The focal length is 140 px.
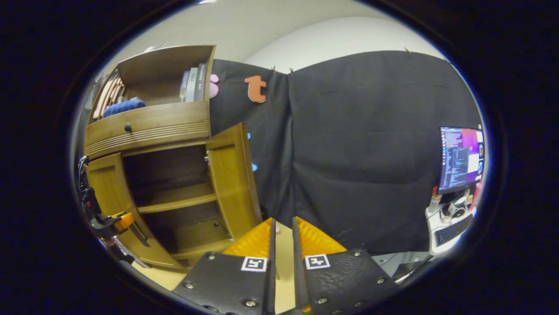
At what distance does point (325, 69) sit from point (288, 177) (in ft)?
3.727

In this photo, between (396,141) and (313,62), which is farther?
(313,62)

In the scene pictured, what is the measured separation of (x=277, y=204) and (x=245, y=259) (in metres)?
1.223

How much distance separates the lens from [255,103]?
1.048 m

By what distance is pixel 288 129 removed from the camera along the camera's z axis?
3.989ft

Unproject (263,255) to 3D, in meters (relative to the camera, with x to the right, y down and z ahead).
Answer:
(-0.011, 0.075, 0.076)

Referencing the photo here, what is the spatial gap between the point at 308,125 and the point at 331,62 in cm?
67.0

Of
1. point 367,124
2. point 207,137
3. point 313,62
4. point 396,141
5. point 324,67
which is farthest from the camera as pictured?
point 313,62

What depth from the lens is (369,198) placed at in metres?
0.743

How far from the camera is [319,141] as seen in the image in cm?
100.6

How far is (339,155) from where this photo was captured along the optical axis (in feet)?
2.944

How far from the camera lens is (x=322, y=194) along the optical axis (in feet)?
3.330

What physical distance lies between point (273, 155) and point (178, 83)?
98.3 cm

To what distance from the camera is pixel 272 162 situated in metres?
1.158

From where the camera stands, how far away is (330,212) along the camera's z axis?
0.972 metres

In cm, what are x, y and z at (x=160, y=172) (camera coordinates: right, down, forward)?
(-63.3, 6.9, 54.0)

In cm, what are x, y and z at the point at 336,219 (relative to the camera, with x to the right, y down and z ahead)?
(44.5, 51.7, 93.5)

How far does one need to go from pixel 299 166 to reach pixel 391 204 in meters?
0.806

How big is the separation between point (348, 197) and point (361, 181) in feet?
0.545

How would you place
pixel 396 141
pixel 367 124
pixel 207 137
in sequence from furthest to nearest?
pixel 367 124
pixel 396 141
pixel 207 137

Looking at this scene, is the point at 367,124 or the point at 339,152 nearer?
the point at 367,124

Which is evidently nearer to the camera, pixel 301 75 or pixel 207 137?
pixel 207 137

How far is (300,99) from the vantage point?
1.105m
